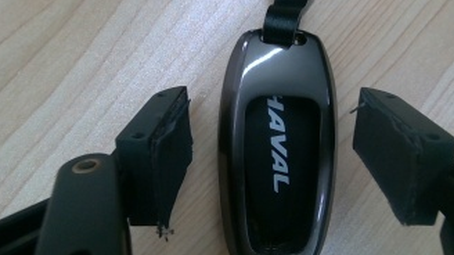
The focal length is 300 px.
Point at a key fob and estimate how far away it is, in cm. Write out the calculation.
Pixel: (277, 103)
Edges: (219, 155), (334, 155)
Size in the image = 334 - 219 = 115 px
True size ≈ 4.0 cm
Depth = focal length · true size / size in the image = 300 · 4.0 / 115 = 10.4 cm
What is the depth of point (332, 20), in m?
0.12
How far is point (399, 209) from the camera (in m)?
0.08
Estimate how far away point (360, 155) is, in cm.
10.0
